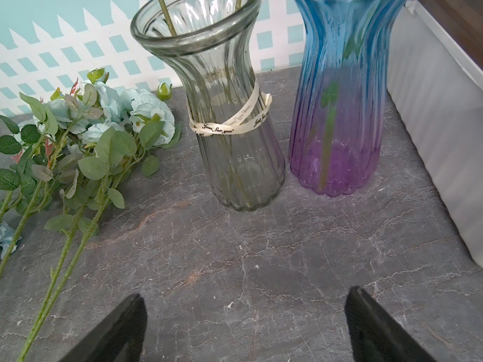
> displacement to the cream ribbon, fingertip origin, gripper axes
Left by 1.1 centimetres, up by 3.1 centimetres and forward by 14.8 centimetres
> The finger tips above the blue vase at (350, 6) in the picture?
No
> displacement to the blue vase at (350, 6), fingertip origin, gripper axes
Right by 6.6 centimetres, up by 11.2 centimetres and forward by 11.2 centimetres
